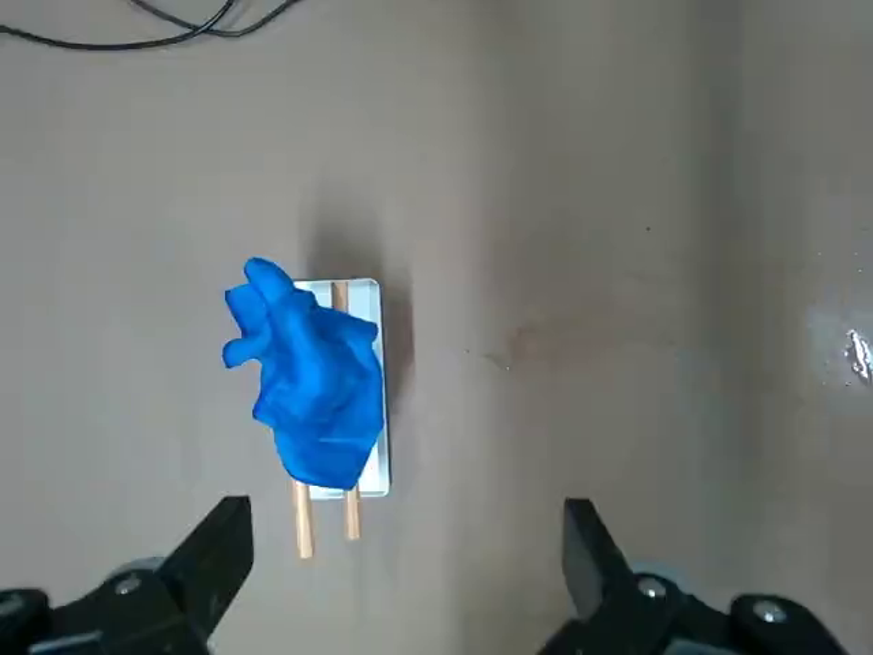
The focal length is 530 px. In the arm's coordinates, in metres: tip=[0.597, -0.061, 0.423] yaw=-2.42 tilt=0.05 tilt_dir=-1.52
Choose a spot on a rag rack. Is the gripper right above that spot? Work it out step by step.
Rag rack: pixel (353, 516)
Where the gripper would land: (424, 349)
Error right in the image ≈ -0.075 m
Error up in the image ≈ -0.170 m
Image right, in the arm's axes = (cos(yaw), sin(yaw)) = (cos(-2.42), sin(-2.42)) = (-0.751, -0.661)
Image up, in the arm's axes = (-sin(yaw), cos(yaw)) = (0.661, -0.751)
Move = error right × image right + error up × image up = -0.075 × (-0.751, -0.661) + (-0.170) × (0.661, -0.751) = (-0.056, 0.177) m
Goal = tip + move = (0.597, -0.061) + (-0.056, 0.177) = (0.541, 0.116) m
Distance to move = √((-0.056)² + 0.177²) = 0.186 m
Lined up (within 0.02 m)? 0.186 ≥ 0.02, so no
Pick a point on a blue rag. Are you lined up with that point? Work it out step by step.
Blue rag: pixel (310, 375)
Where the gripper would land: (424, 349)
Error right in the image ≈ -0.084 m
Error up in the image ≈ 0.000 m
Image right, in the arm's axes = (cos(yaw), sin(yaw)) = (cos(-2.42), sin(-2.42)) = (-0.751, -0.661)
Image up, in the arm's axes = (-sin(yaw), cos(yaw)) = (0.661, -0.751)
Move = error right × image right + error up × image up = -0.084 × (-0.751, -0.661) + 0.000 × (0.661, -0.751) = (0.063, 0.056) m
Goal = tip + move = (0.597, -0.061) + (0.063, 0.056) = (0.660, -0.005) m
Distance to move = √(0.063² + 0.056²) = 0.084 m
Lined up (within 0.02 m)? 0.084 ≥ 0.02, so no
